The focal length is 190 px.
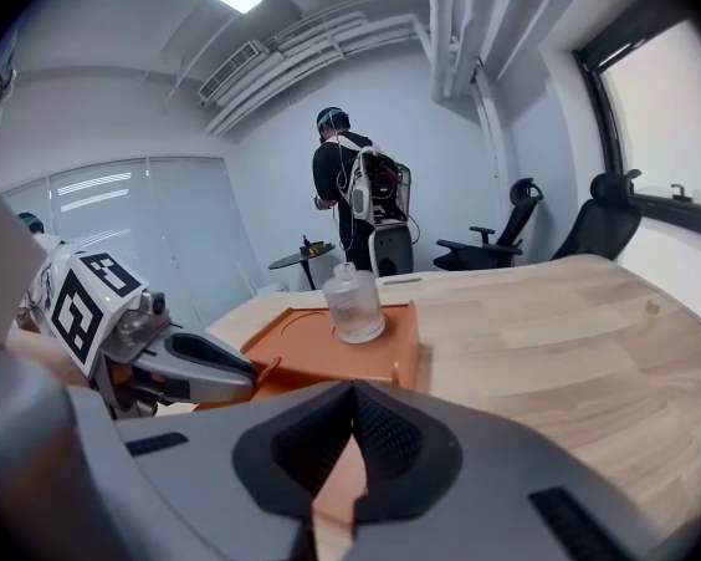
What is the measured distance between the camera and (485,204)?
1.542 m

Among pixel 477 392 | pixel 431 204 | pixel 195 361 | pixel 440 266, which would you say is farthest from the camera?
pixel 431 204

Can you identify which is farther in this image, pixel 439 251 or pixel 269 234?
pixel 269 234

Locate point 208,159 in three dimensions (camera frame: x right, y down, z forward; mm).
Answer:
(-1835, -1570, 1860)

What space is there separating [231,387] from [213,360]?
4.9 cm

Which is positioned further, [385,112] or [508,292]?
[385,112]

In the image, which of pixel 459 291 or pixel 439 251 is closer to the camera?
pixel 459 291

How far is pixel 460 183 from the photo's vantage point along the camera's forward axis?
61.69 inches

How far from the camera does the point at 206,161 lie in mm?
1848

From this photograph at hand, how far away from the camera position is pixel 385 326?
9.61 inches

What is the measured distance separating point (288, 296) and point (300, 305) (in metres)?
0.145

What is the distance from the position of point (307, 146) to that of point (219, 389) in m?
2.449

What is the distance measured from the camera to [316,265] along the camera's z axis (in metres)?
2.377

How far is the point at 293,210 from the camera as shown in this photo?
2.188 metres

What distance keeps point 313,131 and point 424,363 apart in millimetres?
2468

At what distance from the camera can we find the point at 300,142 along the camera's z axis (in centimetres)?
190.1

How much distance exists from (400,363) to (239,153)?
3171mm

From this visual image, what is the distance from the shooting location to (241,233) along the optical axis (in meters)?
2.358

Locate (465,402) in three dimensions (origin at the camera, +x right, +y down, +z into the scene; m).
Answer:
(0.131, 0.138, 0.170)

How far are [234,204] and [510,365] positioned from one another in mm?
2980

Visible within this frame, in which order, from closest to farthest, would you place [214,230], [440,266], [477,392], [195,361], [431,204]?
[195,361], [477,392], [440,266], [431,204], [214,230]

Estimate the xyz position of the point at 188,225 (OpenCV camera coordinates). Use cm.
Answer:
(-182.7, -62.9, 170.4)

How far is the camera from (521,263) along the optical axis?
1.243 meters
